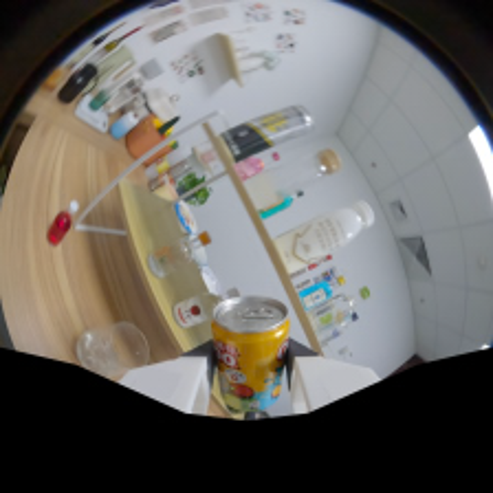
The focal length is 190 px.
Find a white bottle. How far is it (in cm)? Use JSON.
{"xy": [326, 236], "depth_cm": 22.2}
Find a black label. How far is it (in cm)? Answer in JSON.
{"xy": [265, 133], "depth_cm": 23.7}
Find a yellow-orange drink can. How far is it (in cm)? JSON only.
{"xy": [252, 351], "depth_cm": 9.0}
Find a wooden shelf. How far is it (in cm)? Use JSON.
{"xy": [247, 192], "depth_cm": 24.1}
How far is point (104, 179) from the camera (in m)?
0.412
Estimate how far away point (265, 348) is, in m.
0.091
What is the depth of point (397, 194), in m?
1.508
